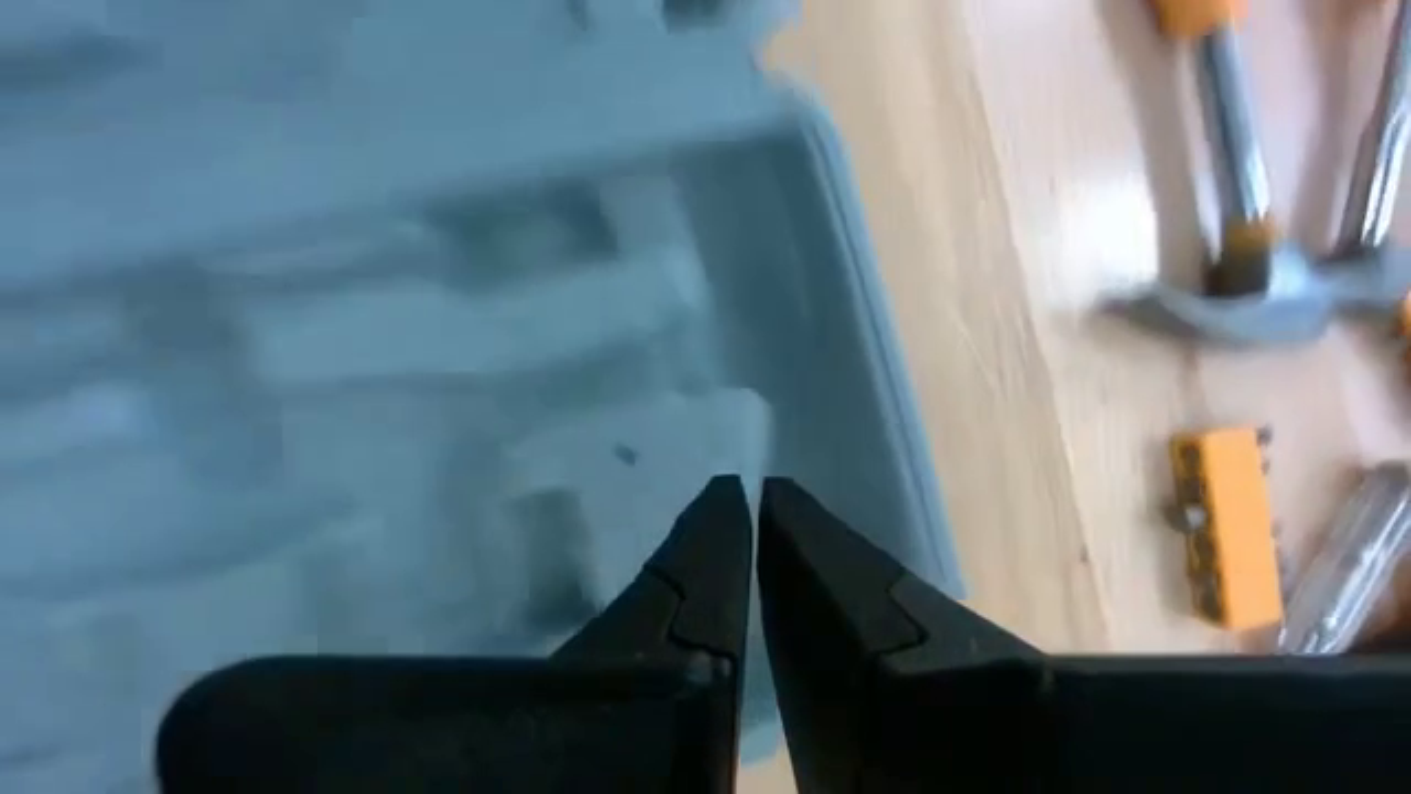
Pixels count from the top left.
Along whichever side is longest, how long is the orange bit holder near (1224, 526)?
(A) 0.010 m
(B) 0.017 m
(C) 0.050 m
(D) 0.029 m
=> (C) 0.050 m
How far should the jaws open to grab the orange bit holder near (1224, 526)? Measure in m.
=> 0.022 m.
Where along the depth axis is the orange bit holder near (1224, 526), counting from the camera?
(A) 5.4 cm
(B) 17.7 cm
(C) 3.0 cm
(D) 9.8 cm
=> (B) 17.7 cm
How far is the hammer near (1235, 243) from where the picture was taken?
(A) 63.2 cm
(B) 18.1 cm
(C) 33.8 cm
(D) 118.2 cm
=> (B) 18.1 cm
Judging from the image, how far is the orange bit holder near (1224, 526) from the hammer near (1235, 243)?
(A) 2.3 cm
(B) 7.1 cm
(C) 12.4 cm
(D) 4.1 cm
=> (B) 7.1 cm
